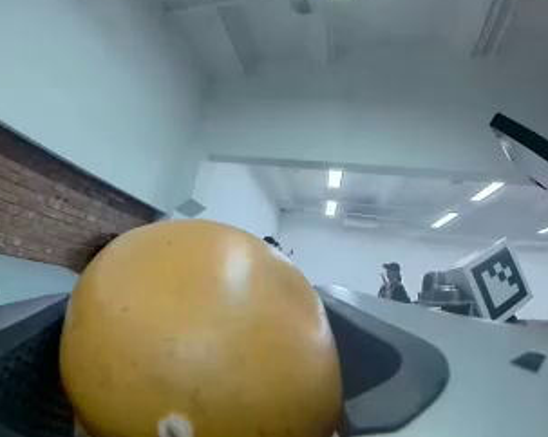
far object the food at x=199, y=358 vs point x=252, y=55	Point x=252, y=55
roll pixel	No roll visible
